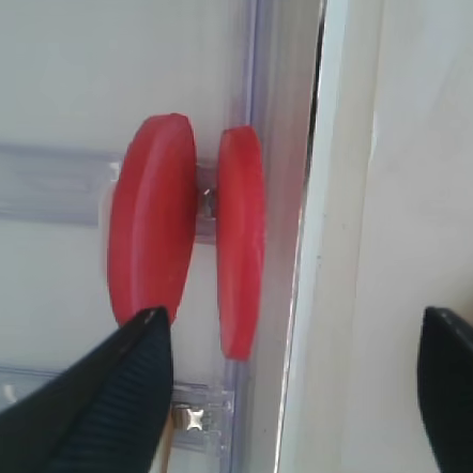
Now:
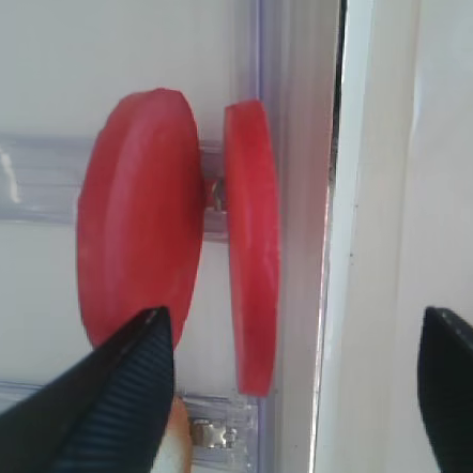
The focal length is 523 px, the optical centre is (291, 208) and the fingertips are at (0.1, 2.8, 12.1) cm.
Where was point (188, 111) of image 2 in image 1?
[191, 133]
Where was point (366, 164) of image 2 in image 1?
[333, 179]
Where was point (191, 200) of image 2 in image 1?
[187, 207]
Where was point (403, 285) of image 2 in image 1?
[362, 283]
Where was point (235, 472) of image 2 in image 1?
[210, 454]
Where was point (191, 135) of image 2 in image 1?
[191, 153]
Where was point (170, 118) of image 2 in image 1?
[179, 137]
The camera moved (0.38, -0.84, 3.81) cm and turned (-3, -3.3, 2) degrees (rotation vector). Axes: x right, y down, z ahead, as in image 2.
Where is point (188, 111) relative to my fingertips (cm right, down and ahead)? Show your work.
Match in image 1: (191, 133)
Lens distortion: small
With the camera's turn undone = (191, 133) rotated by (3, 3.3, -2) degrees = (218, 109)
Parallax in x = 218 - 188 = 30 px
Pixels from centre = 218 - 291 = -73 px
Depth = (focal length × move right - pixels from centre × move ahead) / parallax = (523 × 0.38 - (-73) × 3.81) / 30 = (198.74 - (-278.13)) / 30 = 476.87 / 30 = 15.9 cm
Right of the camera = (x - centre x) × depth / focal length = (188 - 291) × 15.9 / 523 = -3.1 cm
Down from the camera = (y - centre y) × depth / focal length = (111 - 208) × 15.9 / 523 = -2.9 cm
From the fingertips = (right, down, depth) - fingertips = (-3.1, -2.9, 15.9) - (0.1, 2.8, 12.1) = (-3.2, -5.7, 3.8) cm
Between the fingers? no
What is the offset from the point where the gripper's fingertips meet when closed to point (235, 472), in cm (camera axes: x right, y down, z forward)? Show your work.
Match in image 1: (210, 454)
Lens distortion: small
With the camera's turn undone = (210, 454) rotated by (3, 3.3, -2) degrees = (250, 422)
Parallax in y = 422 - 472 = -50 px
Pixels from centre = 422 - 208 = 214 px
Depth = (focal length × move down - pixels from centre × move ahead) / parallax = (523 × (-0.84) - 214 × 3.81) / (-50) = (-439.32 - 815.34) / (-50) = -1254.66 / (-50) = 25.1 cm
Right of the camera = (x - centre x) × depth / focal length = (235 - 291) × 25.1 / 523 = -2.7 cm
Down from the camera = (y - centre y) × depth / focal length = (472 - 208) × 25.1 / 523 = 12.7 cm
From the fingertips = (right, down, depth) - fingertips = (-2.7, 12.7, 25.1) - (0.1, 2.8, 12.1) = (-2.8, 9.9, 13.0) cm
Between the fingers? no
